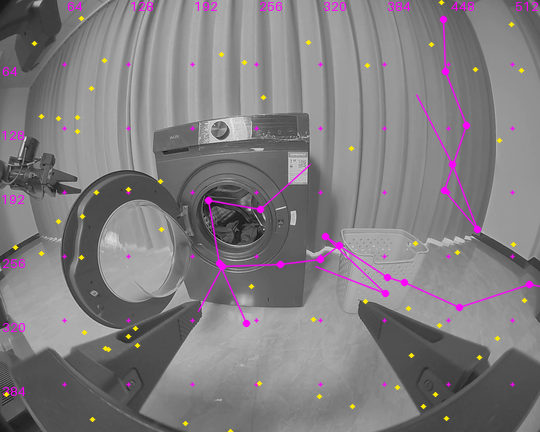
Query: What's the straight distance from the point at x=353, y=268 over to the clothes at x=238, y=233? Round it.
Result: Somewhere around 55 centimetres.
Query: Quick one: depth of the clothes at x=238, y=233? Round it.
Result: 83 centimetres from the camera.
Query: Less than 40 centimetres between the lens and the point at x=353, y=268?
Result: No.
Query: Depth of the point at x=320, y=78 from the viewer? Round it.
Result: Depth: 85 centimetres.
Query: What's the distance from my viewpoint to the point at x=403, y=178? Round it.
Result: About 104 centimetres.
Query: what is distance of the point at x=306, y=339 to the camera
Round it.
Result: I'd estimate 60 centimetres.
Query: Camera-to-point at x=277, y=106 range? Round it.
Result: The point at x=277, y=106 sits about 94 centimetres away.
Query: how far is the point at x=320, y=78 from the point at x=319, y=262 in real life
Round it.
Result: Close to 122 centimetres.
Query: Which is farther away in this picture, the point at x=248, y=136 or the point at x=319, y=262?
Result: The point at x=319, y=262.
